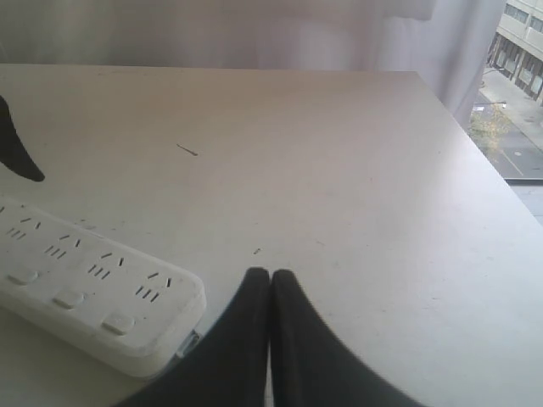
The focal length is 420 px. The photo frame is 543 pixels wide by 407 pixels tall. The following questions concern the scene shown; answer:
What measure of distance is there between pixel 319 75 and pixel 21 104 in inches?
15.77

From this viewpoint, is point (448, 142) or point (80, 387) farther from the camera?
point (448, 142)

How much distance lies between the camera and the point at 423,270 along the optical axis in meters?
0.31

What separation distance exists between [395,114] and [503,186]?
0.17 metres

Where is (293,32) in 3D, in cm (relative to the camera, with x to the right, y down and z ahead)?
(3.6, -23.3, 63.4)

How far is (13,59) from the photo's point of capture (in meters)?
0.65

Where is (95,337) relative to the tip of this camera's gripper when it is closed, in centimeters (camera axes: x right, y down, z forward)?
(-9.1, 4.7, 10.0)

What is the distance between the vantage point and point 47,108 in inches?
20.68

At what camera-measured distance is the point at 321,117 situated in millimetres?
514

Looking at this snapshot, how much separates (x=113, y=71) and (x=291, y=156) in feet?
1.14

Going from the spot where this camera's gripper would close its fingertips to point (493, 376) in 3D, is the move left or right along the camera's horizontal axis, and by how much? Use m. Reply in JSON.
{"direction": "right", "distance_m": 0.132}

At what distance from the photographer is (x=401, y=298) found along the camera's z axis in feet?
0.96

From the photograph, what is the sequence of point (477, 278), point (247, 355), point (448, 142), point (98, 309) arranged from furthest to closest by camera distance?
point (448, 142) > point (477, 278) > point (98, 309) > point (247, 355)

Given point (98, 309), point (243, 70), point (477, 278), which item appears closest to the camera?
point (98, 309)

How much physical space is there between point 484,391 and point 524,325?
0.06m

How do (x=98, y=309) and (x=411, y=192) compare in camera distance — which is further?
(x=411, y=192)

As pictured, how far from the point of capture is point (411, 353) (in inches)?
10.26

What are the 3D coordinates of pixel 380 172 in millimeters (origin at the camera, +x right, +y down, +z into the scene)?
(110, -14, 418)

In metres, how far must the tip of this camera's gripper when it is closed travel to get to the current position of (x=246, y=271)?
0.19

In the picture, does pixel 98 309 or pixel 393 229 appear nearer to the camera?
pixel 98 309

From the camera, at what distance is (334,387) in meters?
0.06

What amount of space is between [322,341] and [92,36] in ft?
2.19

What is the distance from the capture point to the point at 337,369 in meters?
0.07

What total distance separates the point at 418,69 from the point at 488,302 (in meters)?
0.47

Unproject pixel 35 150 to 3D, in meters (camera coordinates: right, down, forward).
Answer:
(-0.247, -0.038, 0.444)

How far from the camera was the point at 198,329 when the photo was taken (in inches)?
10.72

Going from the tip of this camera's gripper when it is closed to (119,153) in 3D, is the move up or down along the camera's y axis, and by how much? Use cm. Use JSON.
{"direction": "up", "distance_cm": 6.6}
